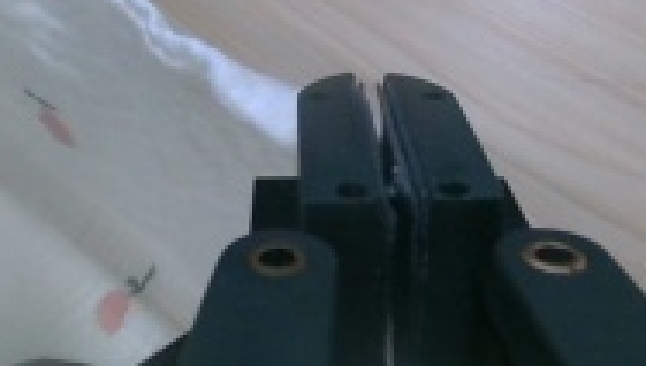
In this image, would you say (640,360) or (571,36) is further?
(571,36)

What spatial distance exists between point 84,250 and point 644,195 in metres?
0.20

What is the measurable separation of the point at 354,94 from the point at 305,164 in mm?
19

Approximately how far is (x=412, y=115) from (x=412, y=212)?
0.057 ft

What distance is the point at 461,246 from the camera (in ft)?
0.26

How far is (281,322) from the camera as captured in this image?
0.206 ft

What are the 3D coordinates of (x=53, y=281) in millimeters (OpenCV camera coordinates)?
(-97, 35, 273)

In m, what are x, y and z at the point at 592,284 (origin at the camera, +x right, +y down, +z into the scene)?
(0.024, 0.009, 0.068)

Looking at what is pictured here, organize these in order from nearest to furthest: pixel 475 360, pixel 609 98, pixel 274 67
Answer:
pixel 475 360, pixel 609 98, pixel 274 67

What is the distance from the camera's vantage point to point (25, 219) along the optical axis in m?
0.29

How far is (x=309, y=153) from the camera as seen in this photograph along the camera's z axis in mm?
86

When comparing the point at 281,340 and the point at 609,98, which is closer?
the point at 281,340

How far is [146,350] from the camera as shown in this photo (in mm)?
251

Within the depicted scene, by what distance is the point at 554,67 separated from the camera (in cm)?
29.6

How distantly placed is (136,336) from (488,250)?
198mm

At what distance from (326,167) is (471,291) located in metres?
0.02

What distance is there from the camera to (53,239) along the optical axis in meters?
0.28

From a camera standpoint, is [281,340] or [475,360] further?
[475,360]

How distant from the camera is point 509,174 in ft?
0.88

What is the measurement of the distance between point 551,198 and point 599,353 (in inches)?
8.25

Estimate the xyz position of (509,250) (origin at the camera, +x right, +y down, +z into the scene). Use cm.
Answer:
(1.8, 0.6, 7.3)

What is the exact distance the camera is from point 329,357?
0.06m

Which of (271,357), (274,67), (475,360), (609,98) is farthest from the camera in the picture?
(274,67)
